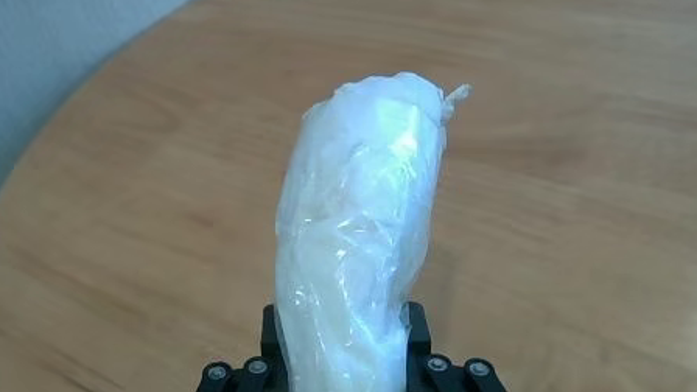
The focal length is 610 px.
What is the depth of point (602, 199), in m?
0.293
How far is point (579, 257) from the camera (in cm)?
27.4
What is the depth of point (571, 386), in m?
0.234
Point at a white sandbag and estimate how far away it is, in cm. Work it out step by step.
Pixel: (352, 223)
Opposite edges: (279, 241), (419, 266)
Apparent size = sqrt((419 - 279)^2 + (266 - 241)^2) = 142 px
Real size: about 3.8 cm
Distance from the camera = focal length * real size / apparent size = 610 * 3.8 / 142 = 16.3 cm
